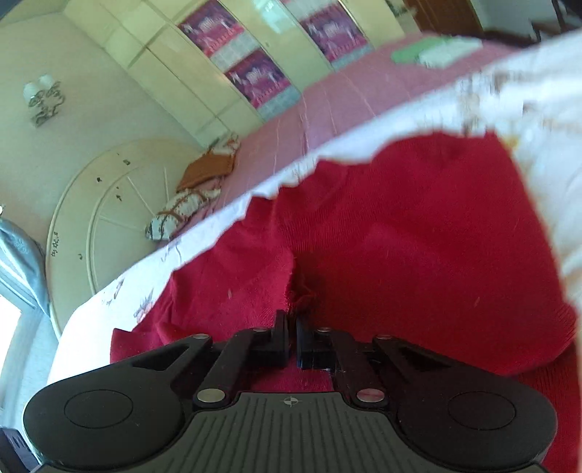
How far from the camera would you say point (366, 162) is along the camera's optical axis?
0.237 meters

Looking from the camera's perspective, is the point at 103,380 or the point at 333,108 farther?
the point at 333,108

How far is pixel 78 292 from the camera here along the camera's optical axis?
2.750 feet

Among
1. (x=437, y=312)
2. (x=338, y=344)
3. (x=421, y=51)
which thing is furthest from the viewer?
(x=421, y=51)

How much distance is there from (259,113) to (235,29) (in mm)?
771

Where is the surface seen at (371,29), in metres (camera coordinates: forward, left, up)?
(1.507, -0.615, 1.730)

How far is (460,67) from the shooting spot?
2.100ft

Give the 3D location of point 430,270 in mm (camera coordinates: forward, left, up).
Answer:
(139, -79, -11)

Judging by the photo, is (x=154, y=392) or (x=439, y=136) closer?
(x=154, y=392)

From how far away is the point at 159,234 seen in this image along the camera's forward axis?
1.194 metres

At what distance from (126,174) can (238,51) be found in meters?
1.278

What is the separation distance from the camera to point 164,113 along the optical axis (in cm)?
188.1

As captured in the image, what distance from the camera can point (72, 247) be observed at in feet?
2.894

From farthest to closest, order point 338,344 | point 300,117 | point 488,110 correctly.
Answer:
1. point 300,117
2. point 488,110
3. point 338,344

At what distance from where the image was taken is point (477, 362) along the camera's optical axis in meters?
0.098

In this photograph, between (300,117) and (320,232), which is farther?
(300,117)

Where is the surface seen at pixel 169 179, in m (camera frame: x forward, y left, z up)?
(1.620, 0.813, 0.478)

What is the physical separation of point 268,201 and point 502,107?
270mm

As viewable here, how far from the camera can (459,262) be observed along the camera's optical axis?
0.424 feet

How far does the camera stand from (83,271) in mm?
893

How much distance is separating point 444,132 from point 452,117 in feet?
0.103

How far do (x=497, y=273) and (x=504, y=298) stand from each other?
0.048ft

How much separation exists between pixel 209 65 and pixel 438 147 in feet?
7.229
